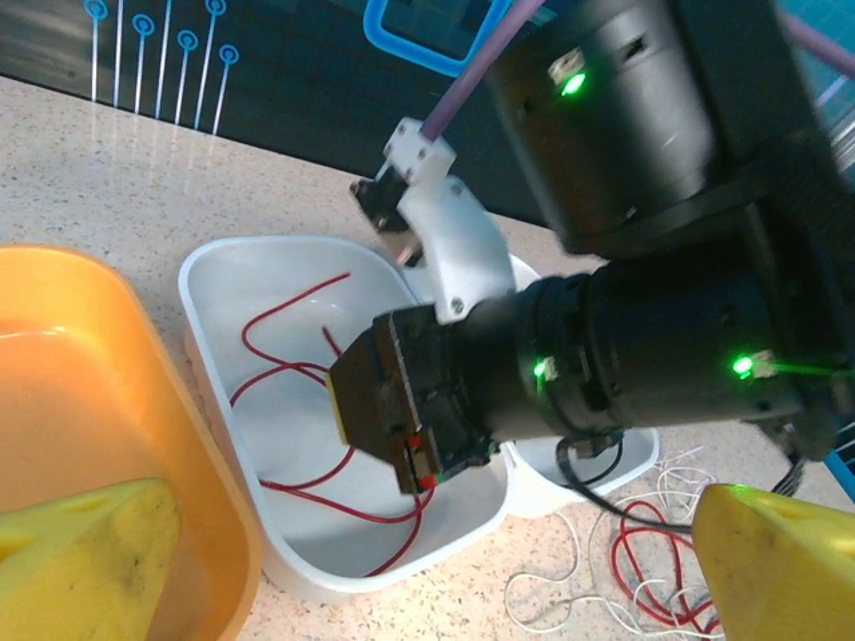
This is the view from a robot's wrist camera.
the orange tub at x=80, y=361 forward offset from the fingertips along the tool axis: 7.8 inches.
the white tray at x=214, y=287 depth from viewpoint: 14.5 inches.
the orange tub at x=80, y=361 left-right relation to gripper: Left.
the white tray at x=214, y=287 left-right offset from the fingertips: 6.2 inches left.
